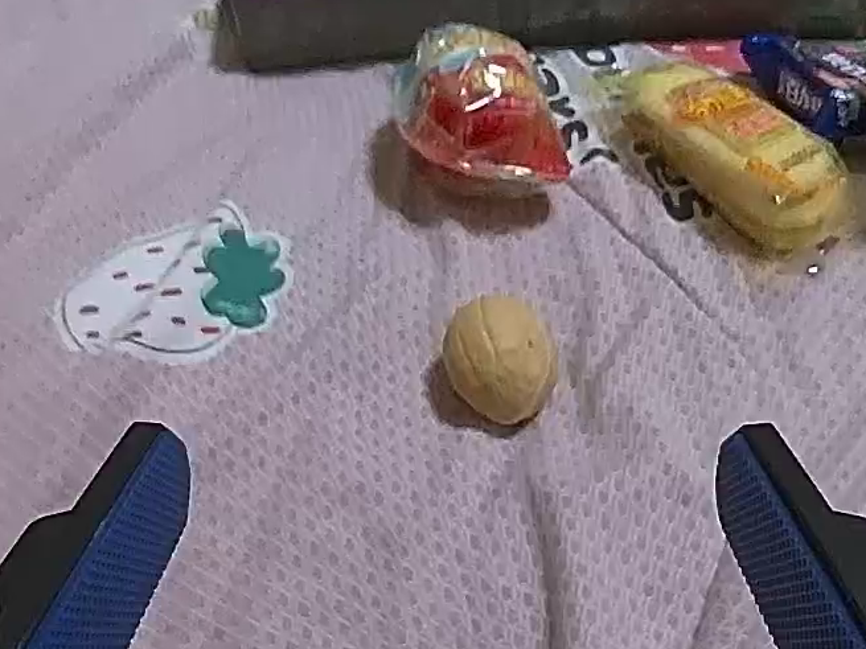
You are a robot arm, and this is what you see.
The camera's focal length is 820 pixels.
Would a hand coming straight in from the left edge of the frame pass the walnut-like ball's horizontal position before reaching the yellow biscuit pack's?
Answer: yes
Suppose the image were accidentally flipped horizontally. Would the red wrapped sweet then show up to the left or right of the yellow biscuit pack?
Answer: right
